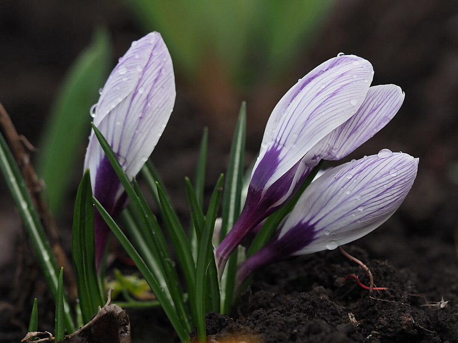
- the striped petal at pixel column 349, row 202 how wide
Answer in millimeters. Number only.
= 16
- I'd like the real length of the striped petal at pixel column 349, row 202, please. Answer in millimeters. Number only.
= 35
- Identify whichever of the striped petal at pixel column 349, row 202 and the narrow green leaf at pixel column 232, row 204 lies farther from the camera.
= narrow green leaf
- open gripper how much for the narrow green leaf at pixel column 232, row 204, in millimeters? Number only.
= 4
